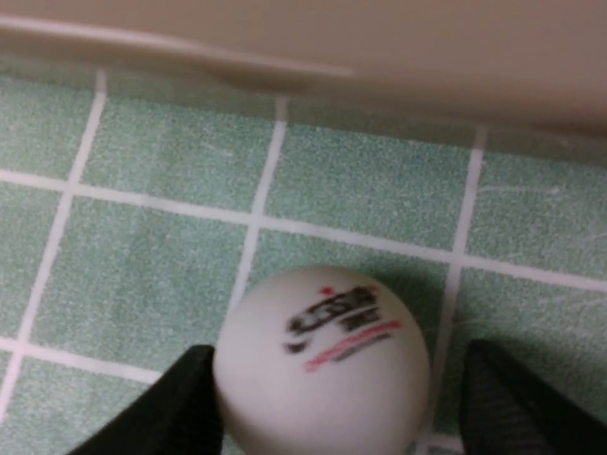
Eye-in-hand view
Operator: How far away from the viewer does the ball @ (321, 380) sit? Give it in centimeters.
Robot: Roughly 9.3 cm from the viewpoint.
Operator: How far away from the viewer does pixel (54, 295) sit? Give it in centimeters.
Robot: Roughly 14.5 cm from the viewpoint.
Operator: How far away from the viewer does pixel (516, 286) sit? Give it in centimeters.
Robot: Roughly 13.1 cm from the viewpoint.
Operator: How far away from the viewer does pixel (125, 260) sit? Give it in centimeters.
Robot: Roughly 14.5 cm from the viewpoint.
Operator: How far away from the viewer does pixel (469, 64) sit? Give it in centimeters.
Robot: Roughly 8.6 cm from the viewpoint.
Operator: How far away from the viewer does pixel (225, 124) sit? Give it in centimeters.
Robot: Roughly 14.9 cm from the viewpoint.
